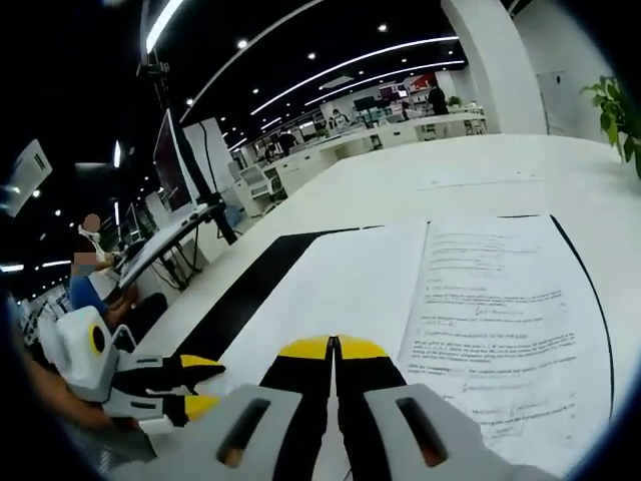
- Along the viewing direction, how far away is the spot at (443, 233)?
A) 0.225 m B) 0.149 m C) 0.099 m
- A) 0.225 m
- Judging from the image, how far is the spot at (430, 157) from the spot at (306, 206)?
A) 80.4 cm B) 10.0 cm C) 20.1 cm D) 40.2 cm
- D) 40.2 cm
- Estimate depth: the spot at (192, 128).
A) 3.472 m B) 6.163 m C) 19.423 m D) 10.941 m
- A) 3.472 m
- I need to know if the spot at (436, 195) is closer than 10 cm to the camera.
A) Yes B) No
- B) No
